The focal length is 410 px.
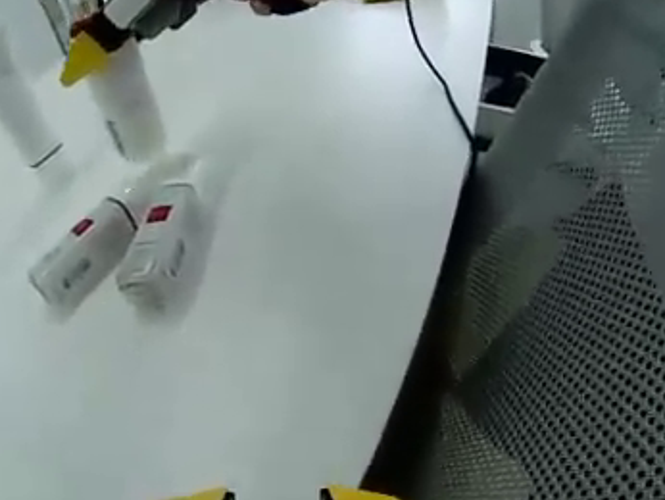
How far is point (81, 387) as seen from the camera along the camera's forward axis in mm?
183

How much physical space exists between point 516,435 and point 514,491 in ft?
0.072

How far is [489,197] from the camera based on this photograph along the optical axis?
242 millimetres

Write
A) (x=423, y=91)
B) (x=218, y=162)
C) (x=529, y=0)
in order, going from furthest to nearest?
1. (x=529, y=0)
2. (x=423, y=91)
3. (x=218, y=162)

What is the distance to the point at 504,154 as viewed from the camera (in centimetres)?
23.9

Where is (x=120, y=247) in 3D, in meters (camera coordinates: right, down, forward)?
(-0.144, -0.005, 0.251)

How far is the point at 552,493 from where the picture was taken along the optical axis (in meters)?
0.099

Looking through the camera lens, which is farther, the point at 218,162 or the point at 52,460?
the point at 218,162

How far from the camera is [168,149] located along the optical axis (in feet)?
1.149

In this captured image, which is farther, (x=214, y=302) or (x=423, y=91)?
(x=423, y=91)

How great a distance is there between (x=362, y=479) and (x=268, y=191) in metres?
0.199

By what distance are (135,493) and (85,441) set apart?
0.043m

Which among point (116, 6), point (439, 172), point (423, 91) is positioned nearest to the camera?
point (116, 6)

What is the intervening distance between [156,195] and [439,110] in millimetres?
247

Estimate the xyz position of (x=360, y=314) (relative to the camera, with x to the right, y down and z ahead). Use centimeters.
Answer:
(1.4, 3.2, 20.2)

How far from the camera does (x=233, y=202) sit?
27.7 centimetres

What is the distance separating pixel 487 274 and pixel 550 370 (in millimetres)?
79

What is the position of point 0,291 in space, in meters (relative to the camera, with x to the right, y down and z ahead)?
(-0.266, 0.025, 0.248)

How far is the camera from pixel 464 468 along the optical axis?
14.0 centimetres

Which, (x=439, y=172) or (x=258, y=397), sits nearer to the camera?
(x=258, y=397)

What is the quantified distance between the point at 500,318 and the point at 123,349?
0.198 metres

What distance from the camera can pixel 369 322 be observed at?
19.8cm

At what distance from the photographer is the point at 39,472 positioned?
147mm
